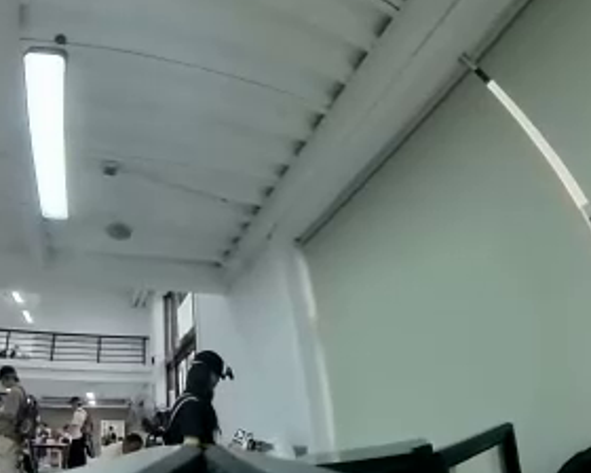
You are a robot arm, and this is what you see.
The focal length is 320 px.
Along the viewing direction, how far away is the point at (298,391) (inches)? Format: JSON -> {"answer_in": 82.0}
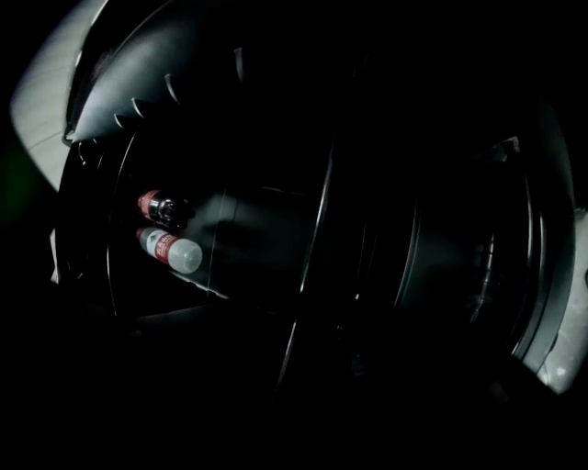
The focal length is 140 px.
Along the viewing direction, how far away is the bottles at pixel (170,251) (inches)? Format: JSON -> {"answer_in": 8.2}
